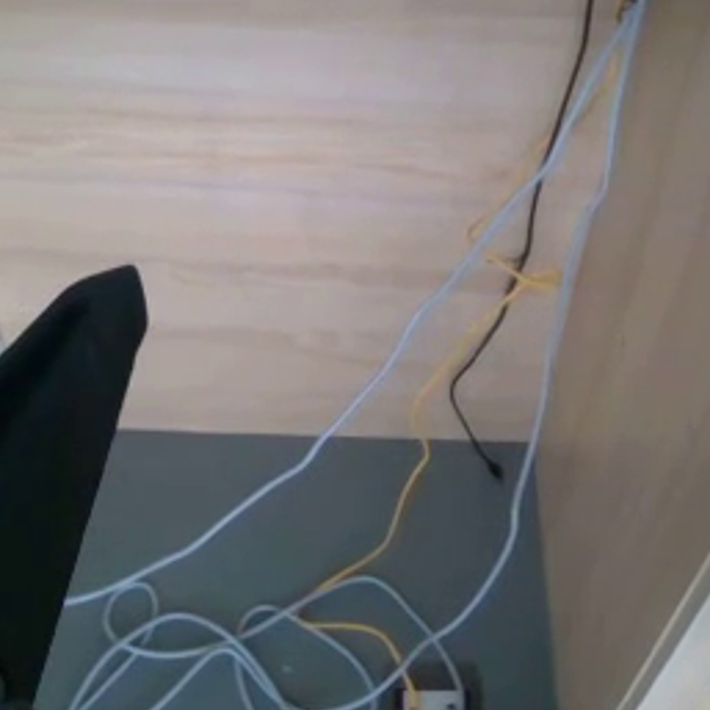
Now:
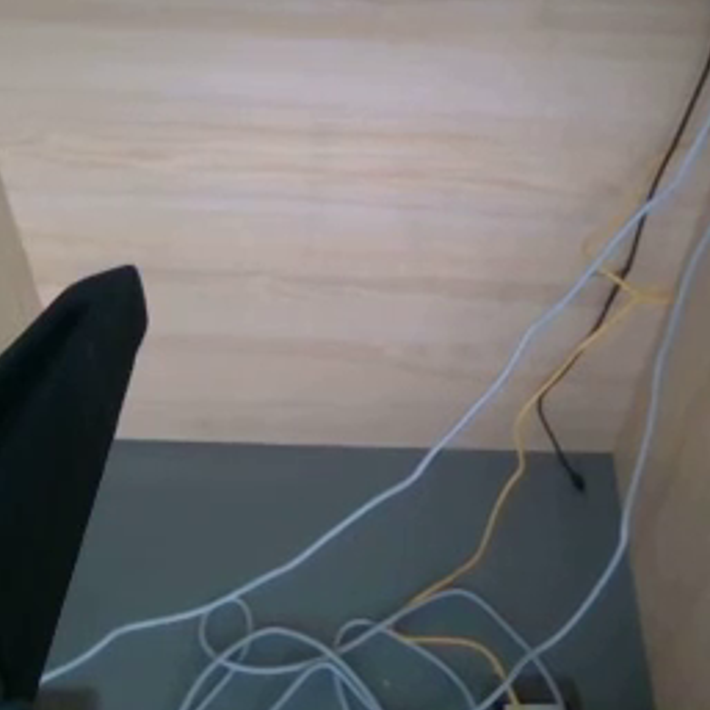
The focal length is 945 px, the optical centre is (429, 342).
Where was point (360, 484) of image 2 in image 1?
[276, 472]
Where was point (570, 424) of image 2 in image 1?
[485, 412]
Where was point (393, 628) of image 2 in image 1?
[297, 614]
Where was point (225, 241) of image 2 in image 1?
[122, 227]
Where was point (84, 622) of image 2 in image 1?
out of view
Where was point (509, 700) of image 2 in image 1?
[405, 685]
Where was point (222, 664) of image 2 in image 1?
[123, 648]
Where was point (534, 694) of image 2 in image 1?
[432, 680]
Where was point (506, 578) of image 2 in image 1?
[415, 565]
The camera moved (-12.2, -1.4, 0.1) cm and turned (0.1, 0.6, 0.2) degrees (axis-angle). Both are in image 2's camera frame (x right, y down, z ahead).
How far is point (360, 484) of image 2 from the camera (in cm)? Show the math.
In image 1: (276, 472)
Lens distortion: small
With the camera's turn undone = (276, 472) rotated by (-0.1, -0.6, -0.2) degrees = (266, 474)
Parallax in x = 266 - 360 = -94 px
Pixels from centre = 266 - 429 = -163 px
Depth = (focal length * move right - pixels from centre * move ahead) / parallax = (945 * (-12.2) - (-163) * 0.1) / (-94) = (-11529 - (-16.3)) / (-94) = -11512.7 / (-94) = 122.5 cm
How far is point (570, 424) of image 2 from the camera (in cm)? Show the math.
In image 1: (485, 412)
Lens distortion: small
With the camera's turn undone = (485, 412) rotated by (-0.1, -0.6, -0.2) degrees = (475, 413)
Parallax in x = 475 - 570 = -95 px
Pixels from centre = 475 - 429 = 46 px
Depth = (focal length * move right - pixels from centre * move ahead) / parallax = (945 * (-12.2) - 46 * 0.1) / (-95) = (-11529 - 4.6) / (-95) = -11533.6 / (-95) = 121.4 cm
